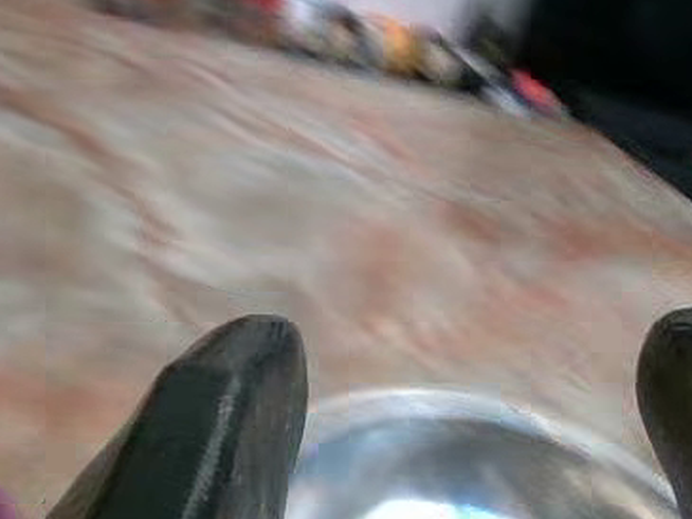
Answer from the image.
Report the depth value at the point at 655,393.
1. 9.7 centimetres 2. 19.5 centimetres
1
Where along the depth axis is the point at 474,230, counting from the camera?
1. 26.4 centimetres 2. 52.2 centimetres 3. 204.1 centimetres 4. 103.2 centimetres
2
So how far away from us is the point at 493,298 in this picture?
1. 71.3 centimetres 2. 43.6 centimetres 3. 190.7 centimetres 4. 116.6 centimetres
2
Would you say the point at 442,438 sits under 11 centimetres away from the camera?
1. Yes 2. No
2
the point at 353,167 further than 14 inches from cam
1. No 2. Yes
2
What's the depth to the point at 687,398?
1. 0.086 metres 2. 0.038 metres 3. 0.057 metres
1
